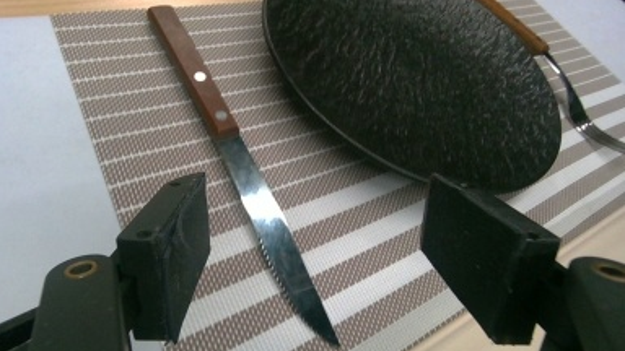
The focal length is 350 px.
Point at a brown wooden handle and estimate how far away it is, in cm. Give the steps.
Location: (173, 34)
Opposite edges: (181, 78), (206, 65)
Apparent size = √((206 - 181)² + (78 - 65)²) = 28 px
Physical size ≈ 1.5 cm
Depth = focal length · physical size / apparent size = 350 · 1.5 / 28 = 18.8 cm
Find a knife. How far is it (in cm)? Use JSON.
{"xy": [279, 246], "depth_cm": 16.1}
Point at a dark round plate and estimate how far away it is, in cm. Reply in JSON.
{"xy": [415, 73], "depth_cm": 24.0}
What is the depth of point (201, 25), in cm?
22.0
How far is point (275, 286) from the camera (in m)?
0.153
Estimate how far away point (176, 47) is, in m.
0.191
